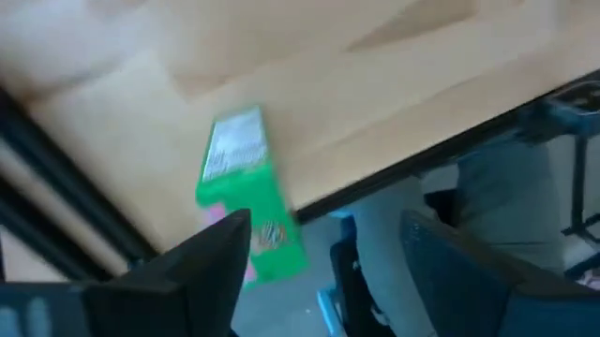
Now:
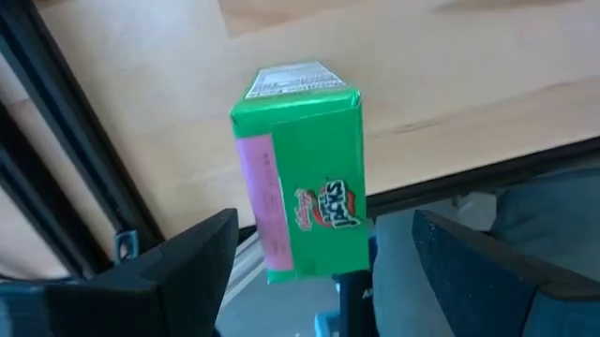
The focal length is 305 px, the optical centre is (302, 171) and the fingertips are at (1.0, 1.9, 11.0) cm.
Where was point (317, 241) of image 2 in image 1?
[267, 259]
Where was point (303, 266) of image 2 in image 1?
[263, 276]
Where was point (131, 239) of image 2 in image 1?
[139, 267]
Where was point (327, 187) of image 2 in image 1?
[266, 225]
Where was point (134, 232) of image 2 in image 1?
[141, 260]
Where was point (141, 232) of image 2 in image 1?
[145, 259]
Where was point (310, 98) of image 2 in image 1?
[243, 177]
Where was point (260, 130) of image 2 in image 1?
[215, 199]
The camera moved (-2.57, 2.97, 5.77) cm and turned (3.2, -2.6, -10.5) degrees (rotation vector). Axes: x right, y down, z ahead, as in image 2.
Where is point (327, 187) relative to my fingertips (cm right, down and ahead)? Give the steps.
Match in image 1: (266, 225)
Lens distortion: small
Without the rotation = (266, 225) rotated by (-3.2, 2.6, 10.5) degrees = (269, 236)
Disparity in x = 269 − 327 = -58 px
Pixels from centre = 269 − 302 = -33 px
Depth = (focal length × move right − pixels from centre × move ahead) ÷ disparity = (305 × (-2.57) − (-33) × 5.77) ÷ (-58) = (-783.85 − (-190.41)) ÷ (-58) = -593.44 ÷ (-58) = 10.2 cm
Right of the camera = (x − centre x) × depth ÷ focal length = (327 − 302) × 10.2 ÷ 305 = 0.8 cm
Down from the camera = (y − centre y) × depth ÷ focal length = (187 − 171) × 10.2 ÷ 305 = 0.5 cm
Offset = (right, down, depth) − fingertips = (0.8, 0.5, 10.2) − (1.0, 1.9, 11.0) = (-0.2, -1.4, -0.8) cm
If I closed now, would that point be between the fingertips? maybe
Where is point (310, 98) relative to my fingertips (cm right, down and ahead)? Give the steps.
Match in image 1: (243, 177)
Lens distortion: small
Without the rotation = (243, 177) rotated by (-3.2, 2.6, 10.5) degrees = (255, 184)
Disparity in y = 184 − 98 = 86 px
Pixels from centre = 184 − 171 = 13 px
Depth = (focal length × move down − pixels from centre × move ahead) ÷ disparity = (305 × 2.97 − 13 × 5.77) ÷ 86 = (905.85 − 75.01) ÷ 86 = 830.84 ÷ 86 = 9.7 cm
Right of the camera = (x − centre x) × depth ÷ focal length = (310 − 302) × 9.7 ÷ 305 = 0.3 cm
Down from the camera = (y − centre y) × depth ÷ focal length = (98 − 171) × 9.7 ÷ 305 = -2.3 cm
Offset = (right, down, depth) − fingertips = (0.3, -2.3, 9.7) − (1.0, 1.9, 11.0) = (-0.7, -4.2, -1.3) cm
If I closed now, would that point be between the fingertips? no
